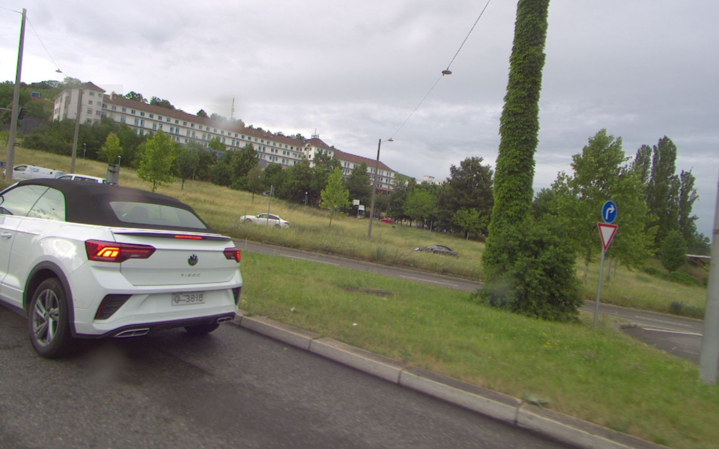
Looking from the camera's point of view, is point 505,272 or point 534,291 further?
point 505,272

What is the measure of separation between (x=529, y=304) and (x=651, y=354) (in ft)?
11.2

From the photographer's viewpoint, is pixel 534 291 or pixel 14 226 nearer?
pixel 14 226

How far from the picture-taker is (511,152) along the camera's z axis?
42.0ft

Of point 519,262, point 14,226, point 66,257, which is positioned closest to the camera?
point 66,257

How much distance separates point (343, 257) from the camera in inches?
1017

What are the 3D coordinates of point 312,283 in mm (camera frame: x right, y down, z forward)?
(-1054, 1294, 10005)

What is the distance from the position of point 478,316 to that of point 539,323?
2.38 meters

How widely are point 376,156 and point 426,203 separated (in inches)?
1003

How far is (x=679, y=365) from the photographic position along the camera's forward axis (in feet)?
25.9

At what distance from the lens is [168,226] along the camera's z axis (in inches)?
166

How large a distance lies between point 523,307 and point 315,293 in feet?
20.5

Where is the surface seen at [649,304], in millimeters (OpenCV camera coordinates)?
(17406, 4646, 26623)

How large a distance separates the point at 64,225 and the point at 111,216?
1.66 feet

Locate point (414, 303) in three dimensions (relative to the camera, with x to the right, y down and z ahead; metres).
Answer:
(1.19, 1.64, 9.48)

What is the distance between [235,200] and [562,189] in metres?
51.8

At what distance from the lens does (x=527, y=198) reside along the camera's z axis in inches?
498

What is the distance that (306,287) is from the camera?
358 inches

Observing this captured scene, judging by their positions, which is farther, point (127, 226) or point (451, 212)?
point (451, 212)

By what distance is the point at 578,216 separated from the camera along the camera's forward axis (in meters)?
30.2

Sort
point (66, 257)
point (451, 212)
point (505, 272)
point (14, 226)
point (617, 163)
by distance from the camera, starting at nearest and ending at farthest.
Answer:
point (66, 257)
point (14, 226)
point (505, 272)
point (617, 163)
point (451, 212)

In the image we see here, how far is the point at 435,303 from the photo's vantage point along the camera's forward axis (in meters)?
9.97

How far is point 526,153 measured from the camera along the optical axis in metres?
12.7
